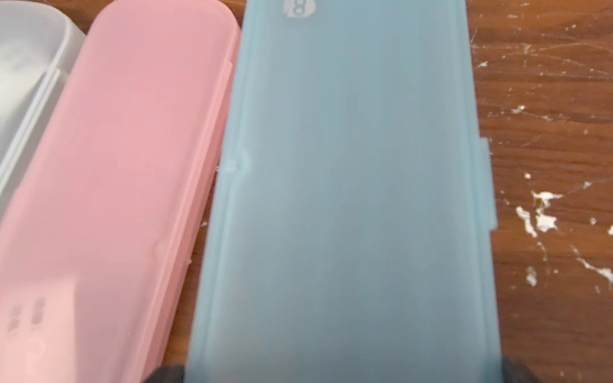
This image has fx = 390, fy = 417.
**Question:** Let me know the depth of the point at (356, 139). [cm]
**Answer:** 11.6 centimetres.

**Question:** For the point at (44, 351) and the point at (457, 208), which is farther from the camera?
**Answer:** The point at (44, 351).

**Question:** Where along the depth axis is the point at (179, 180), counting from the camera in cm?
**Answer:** 15.9 centimetres.

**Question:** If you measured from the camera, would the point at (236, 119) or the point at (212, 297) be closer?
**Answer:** The point at (212, 297).

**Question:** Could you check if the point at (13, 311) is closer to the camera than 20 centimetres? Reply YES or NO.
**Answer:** YES.

